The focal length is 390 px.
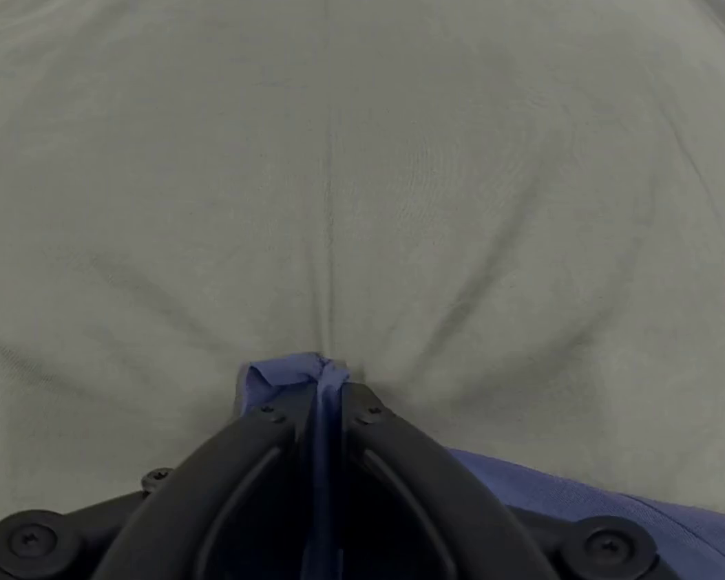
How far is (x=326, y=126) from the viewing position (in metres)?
0.124

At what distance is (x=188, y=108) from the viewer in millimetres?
117

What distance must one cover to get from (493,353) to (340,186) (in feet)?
0.229

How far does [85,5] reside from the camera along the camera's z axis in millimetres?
126

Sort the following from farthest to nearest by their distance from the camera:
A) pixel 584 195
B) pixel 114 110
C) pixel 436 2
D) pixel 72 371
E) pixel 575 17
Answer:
pixel 575 17 → pixel 436 2 → pixel 584 195 → pixel 114 110 → pixel 72 371

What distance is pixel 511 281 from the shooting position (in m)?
0.118

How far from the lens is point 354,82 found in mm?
133

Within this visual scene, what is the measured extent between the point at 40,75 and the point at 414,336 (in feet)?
0.596

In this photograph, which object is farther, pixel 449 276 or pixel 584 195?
pixel 584 195

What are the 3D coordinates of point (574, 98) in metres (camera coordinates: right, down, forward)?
(0.106, -0.088, 0.158)

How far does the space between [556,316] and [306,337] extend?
0.081m

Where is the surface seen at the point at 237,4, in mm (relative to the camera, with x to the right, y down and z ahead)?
(-56, -130, 139)

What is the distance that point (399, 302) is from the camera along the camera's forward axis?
0.112 m

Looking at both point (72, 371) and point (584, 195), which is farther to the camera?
point (584, 195)

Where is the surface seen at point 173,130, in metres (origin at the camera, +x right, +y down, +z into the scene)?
(-0.063, -0.052, 0.113)

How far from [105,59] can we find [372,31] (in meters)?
0.118

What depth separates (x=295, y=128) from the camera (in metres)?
0.121

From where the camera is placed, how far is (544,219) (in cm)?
12.9

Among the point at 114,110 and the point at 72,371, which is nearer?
the point at 72,371

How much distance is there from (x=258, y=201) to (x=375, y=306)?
4.6 centimetres

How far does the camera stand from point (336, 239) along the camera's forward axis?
112 millimetres

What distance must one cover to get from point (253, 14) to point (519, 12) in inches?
6.07

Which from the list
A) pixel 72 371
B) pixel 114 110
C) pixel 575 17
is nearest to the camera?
pixel 72 371
